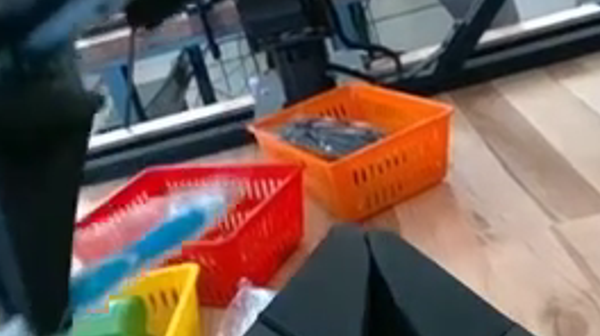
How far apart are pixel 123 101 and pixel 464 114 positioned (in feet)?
4.137

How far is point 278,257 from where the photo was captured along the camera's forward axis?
50.7 centimetres

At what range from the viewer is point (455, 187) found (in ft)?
1.799

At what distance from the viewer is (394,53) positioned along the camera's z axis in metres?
0.827

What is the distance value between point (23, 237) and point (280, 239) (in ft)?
0.961

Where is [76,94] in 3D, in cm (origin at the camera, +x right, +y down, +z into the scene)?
(-7.4, -2.5, 24.4)

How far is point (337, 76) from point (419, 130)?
0.783 ft

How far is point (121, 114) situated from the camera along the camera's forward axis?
1810mm

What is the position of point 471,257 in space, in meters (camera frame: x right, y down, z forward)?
(0.106, 0.055, 0.458)

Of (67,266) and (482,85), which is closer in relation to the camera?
(67,266)

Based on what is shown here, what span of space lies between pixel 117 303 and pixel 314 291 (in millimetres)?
346

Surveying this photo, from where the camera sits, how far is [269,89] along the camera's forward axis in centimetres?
76.7

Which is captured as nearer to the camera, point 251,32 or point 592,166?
point 592,166

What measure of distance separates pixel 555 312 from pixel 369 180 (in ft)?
0.573

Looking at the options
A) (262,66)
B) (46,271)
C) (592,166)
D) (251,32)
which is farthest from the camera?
(262,66)

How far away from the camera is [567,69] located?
28.01 inches

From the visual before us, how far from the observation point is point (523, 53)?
28.91 inches

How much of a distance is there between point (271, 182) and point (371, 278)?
1.477 feet

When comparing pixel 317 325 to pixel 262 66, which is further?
pixel 262 66

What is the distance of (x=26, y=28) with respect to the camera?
21.7 centimetres

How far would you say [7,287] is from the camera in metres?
0.226

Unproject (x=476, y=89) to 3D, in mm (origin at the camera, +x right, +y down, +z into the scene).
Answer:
(173, -77, 725)

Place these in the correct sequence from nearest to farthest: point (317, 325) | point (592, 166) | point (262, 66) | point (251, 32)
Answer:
point (317, 325) → point (592, 166) → point (251, 32) → point (262, 66)
